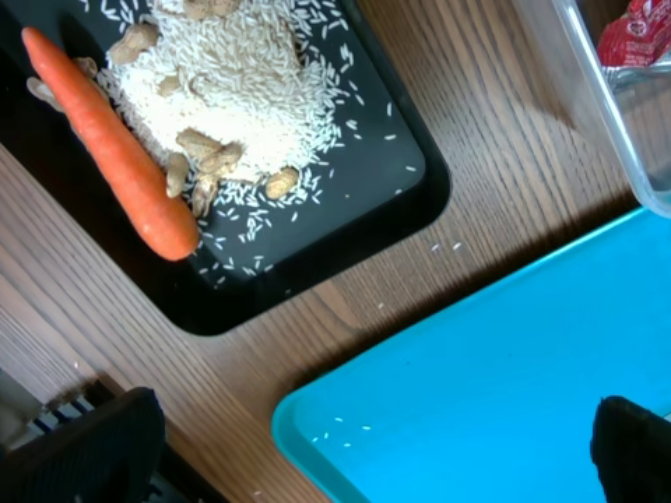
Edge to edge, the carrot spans 0.024 metres.
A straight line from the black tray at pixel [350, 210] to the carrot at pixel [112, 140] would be 0.136 metres long.
